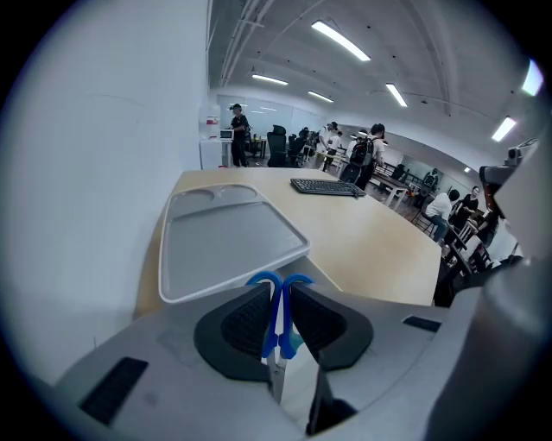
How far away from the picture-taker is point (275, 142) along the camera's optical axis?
2.043 meters

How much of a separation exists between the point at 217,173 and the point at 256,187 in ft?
0.937

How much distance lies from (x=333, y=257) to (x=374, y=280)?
0.358 ft

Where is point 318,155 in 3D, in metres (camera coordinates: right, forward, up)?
(1.167, 3.282, 1.797)

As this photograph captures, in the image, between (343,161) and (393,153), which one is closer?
(343,161)

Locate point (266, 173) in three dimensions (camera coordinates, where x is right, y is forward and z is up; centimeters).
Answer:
(-5.5, 72.0, 27.3)

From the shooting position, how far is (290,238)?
0.188 metres

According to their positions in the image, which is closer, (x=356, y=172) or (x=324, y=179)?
(x=324, y=179)

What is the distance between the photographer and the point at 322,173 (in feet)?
2.975

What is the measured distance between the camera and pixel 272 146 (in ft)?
6.667

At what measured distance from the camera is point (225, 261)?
14.1 cm

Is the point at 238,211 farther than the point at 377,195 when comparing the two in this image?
No

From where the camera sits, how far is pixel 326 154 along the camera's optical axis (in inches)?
115.65

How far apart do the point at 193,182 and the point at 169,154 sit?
0.160 m

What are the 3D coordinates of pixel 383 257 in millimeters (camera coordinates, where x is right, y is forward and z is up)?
(291, 288, -103)

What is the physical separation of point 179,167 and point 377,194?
14.962 ft

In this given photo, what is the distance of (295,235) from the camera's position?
0.640ft

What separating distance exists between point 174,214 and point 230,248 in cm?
13.2

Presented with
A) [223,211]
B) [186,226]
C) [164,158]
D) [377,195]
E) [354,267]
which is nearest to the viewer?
[186,226]

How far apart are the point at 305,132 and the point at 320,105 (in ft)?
13.110

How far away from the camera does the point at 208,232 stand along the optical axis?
17.4cm

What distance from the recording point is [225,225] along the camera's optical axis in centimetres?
19.1

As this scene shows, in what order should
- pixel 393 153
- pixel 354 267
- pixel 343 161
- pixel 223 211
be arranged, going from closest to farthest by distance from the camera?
pixel 223 211
pixel 354 267
pixel 343 161
pixel 393 153
